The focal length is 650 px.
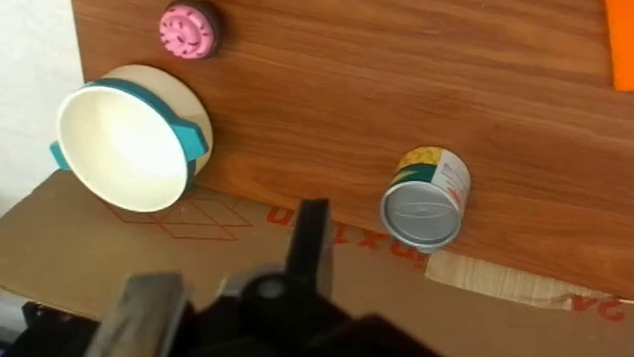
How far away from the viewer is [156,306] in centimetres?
10.9

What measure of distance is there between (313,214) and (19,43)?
1.667 meters

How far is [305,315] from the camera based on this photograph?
10.7cm

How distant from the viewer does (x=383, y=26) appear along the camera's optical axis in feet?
1.609

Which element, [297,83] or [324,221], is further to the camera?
[297,83]

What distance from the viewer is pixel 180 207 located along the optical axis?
0.632 meters

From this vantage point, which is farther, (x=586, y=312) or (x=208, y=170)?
(x=208, y=170)

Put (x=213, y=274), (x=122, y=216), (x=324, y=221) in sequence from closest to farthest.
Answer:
(x=324, y=221)
(x=213, y=274)
(x=122, y=216)

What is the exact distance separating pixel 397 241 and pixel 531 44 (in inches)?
8.88

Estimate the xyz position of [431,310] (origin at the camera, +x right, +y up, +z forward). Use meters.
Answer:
(0.097, -0.110, 0.541)

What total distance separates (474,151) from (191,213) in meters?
0.272

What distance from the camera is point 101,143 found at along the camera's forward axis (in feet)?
1.981

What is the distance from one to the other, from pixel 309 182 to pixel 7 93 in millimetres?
1379

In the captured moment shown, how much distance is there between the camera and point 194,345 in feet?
0.374

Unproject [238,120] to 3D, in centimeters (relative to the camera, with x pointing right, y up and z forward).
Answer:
(-6.9, 5.2, 59.0)

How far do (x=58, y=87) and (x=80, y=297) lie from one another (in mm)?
1226

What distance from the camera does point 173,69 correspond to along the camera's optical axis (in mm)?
587

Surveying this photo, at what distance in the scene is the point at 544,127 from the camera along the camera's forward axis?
479 millimetres

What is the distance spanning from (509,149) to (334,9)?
0.577 feet

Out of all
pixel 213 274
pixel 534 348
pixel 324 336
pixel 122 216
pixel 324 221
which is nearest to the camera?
pixel 324 336

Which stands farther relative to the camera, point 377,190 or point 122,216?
point 122,216

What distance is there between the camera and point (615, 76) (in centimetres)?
42.5

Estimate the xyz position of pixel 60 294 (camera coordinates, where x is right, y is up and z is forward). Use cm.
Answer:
(-20.3, -9.2, 55.4)
